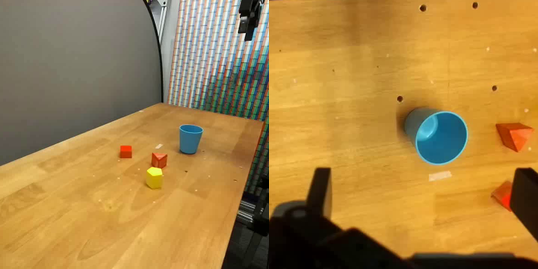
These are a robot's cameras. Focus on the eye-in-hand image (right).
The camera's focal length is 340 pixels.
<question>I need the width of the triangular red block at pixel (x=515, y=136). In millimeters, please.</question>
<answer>56</answer>
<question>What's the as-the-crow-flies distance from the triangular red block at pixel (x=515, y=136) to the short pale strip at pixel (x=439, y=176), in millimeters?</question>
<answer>133</answer>
